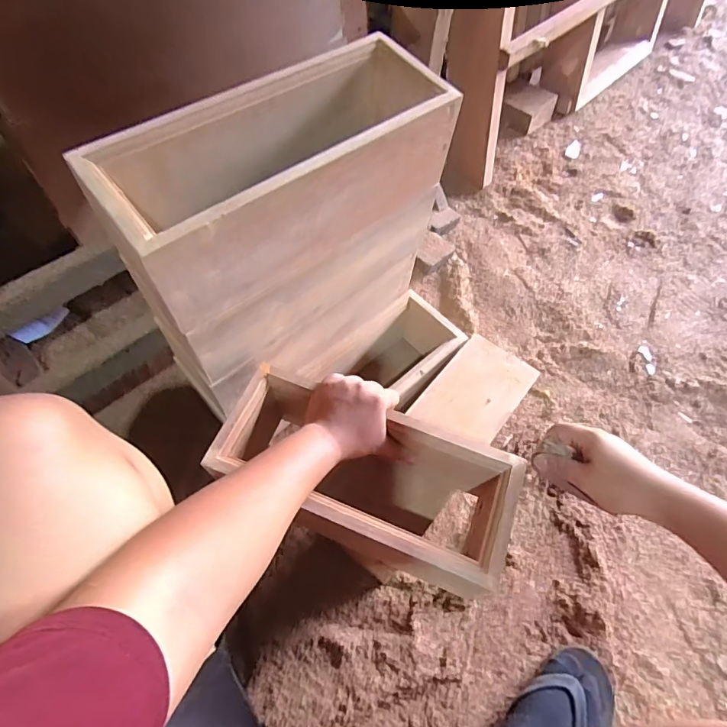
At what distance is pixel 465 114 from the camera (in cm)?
96.8

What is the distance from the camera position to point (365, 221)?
0.554 metres

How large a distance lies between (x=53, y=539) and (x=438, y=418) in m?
0.517

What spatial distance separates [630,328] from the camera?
0.965 metres

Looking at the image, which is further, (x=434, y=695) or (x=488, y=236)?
(x=488, y=236)

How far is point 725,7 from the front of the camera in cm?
159.1

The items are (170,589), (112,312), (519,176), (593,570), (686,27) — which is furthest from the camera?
(686,27)

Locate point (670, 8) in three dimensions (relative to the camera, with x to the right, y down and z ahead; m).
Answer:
(0.987, -1.144, 1.442)

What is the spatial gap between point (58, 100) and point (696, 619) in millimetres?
1287

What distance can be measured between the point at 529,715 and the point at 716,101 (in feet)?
5.539

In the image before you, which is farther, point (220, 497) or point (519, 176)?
point (519, 176)

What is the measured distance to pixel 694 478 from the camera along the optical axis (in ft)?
2.694

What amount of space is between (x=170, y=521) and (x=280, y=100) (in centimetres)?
44.4

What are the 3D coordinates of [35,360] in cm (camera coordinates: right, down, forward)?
(-61.1, -0.5, 83.4)

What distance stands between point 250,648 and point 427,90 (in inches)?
30.97

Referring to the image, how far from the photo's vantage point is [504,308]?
97.0cm

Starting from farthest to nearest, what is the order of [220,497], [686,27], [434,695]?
1. [686,27]
2. [434,695]
3. [220,497]

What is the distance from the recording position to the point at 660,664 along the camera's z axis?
671mm

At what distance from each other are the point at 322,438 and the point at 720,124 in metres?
1.560

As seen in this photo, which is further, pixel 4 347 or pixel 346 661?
pixel 4 347

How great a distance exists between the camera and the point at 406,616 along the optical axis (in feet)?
2.220

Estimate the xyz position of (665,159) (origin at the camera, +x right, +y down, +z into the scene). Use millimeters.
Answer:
(828, -558, 1228)

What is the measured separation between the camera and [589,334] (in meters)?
0.949
